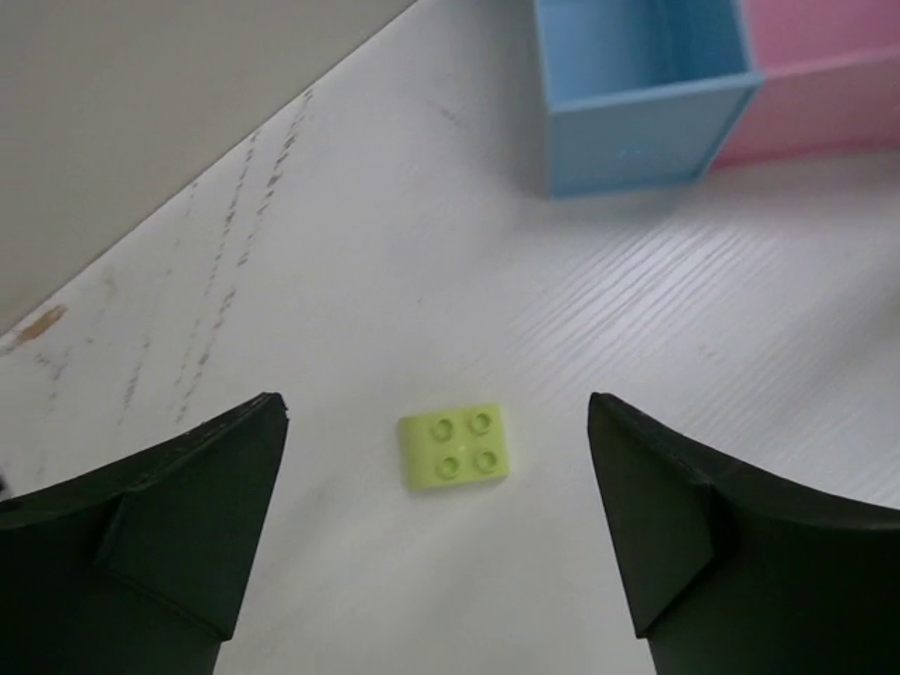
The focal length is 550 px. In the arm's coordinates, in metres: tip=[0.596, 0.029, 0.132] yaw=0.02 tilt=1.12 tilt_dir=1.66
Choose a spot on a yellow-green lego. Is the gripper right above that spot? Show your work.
Yellow-green lego: at (454, 446)
Going straight down, the gripper lands at: (473, 431)
Offset right in the image: about -0.008 m
Offset up in the image: about -0.007 m
Image right, in the arm's axes = (cos(yaw), sin(yaw)) = (cos(0.02), sin(0.02)) = (1.000, 0.020)
Image up, in the arm's axes = (-sin(yaw), cos(yaw)) = (-0.020, 1.000)
Move = offset right * image right + offset up * image up = -0.008 * (1.000, 0.020) + (-0.007) * (-0.020, 1.000) = (-0.008, -0.007) m
New position = tip + move = (0.596, 0.029) + (-0.008, -0.007) = (0.588, 0.022) m
Length of the move = sqrt((-0.008)^2 + (-0.007)^2) = 0.011 m
Lined up (within 0.02 m)? 0.011 < 0.02, so yes
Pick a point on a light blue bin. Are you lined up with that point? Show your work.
Light blue bin: at (644, 101)
Going straight down, the gripper lands at: (473, 431)
Offset right in the image: about 0.070 m
Offset up in the image: about 0.111 m
Image right, in the arm's axes = (cos(yaw), sin(yaw)) = (cos(0.02), sin(0.02)) = (1.000, 0.020)
Image up, in the arm's axes = (-sin(yaw), cos(yaw)) = (-0.020, 1.000)
Move = offset right * image right + offset up * image up = 0.070 * (1.000, 0.020) + 0.111 * (-0.020, 1.000) = (0.068, 0.112) m
New position = tip + move = (0.596, 0.029) + (0.068, 0.112) = (0.664, 0.141) m
Length of the move = sqrt(0.068^2 + 0.112^2) = 0.131 m
Lined up (within 0.02 m)? 0.131 >= 0.02, so no
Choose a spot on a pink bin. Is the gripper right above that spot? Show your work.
Pink bin: at (785, 118)
Going straight down, the gripper lands at: (473, 431)
Offset right in the image: about 0.134 m
Offset up in the image: about 0.122 m
Image right, in the arm's axes = (cos(yaw), sin(yaw)) = (cos(0.02), sin(0.02)) = (1.000, 0.020)
Image up, in the arm's axes = (-sin(yaw), cos(yaw)) = (-0.020, 1.000)
Move = offset right * image right + offset up * image up = 0.134 * (1.000, 0.020) + 0.122 * (-0.020, 1.000) = (0.132, 0.125) m
New position = tip + move = (0.596, 0.029) + (0.132, 0.125) = (0.728, 0.154) m
Length of the move = sqrt(0.132^2 + 0.125^2) = 0.182 m
Lined up (within 0.02 m)? 0.182 >= 0.02, so no
